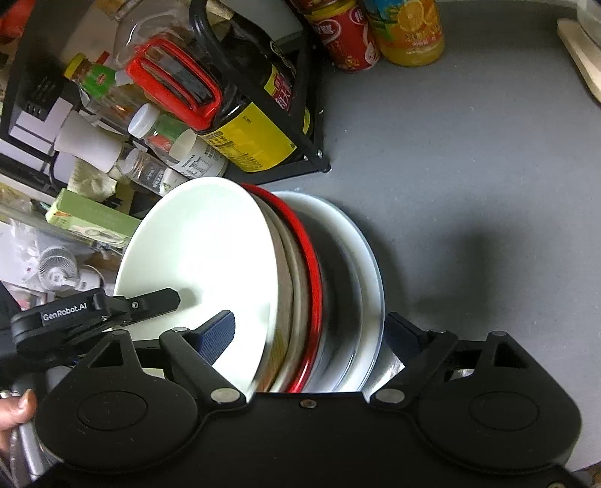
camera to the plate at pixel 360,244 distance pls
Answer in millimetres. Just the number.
196
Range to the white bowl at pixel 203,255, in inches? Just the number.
7.6
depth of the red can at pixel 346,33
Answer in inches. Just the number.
9.2
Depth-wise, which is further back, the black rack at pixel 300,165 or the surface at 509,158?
black rack at pixel 300,165
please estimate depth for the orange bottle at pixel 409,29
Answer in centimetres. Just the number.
20.1
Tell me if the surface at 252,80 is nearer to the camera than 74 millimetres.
no
